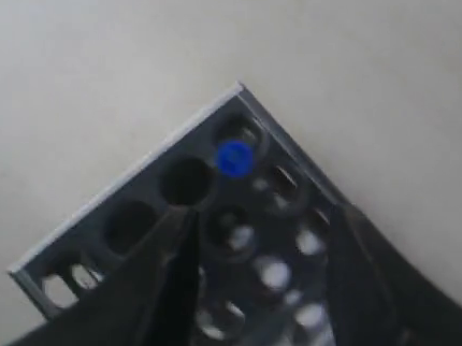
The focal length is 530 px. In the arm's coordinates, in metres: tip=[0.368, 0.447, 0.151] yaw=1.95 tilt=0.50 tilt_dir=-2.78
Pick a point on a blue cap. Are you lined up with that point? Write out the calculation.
Blue cap: at (234, 156)
Going straight down, the gripper lands at: (259, 218)
Gap right in the picture: about -0.009 m
Gap up in the picture: about 0.022 m
Picture right, in the arm's axes = (cos(yaw), sin(yaw)) = (cos(1.95), sin(1.95)) = (-0.370, 0.929)
Picture up, in the arm's axes = (-sin(yaw), cos(yaw)) = (-0.929, -0.370)
Move = gap right * picture right + gap up * picture up = -0.009 * (-0.370, 0.929) + 0.022 * (-0.929, -0.370) = (-0.017, -0.017) m
Goal = tip + move = (0.368, 0.447) + (-0.017, -0.017) = (0.351, 0.430) m
Length of the move = sqrt((-0.017)^2 + (-0.017)^2) = 0.024 m
Lined up (within 0.02 m)? 0.024 >= 0.02, so no
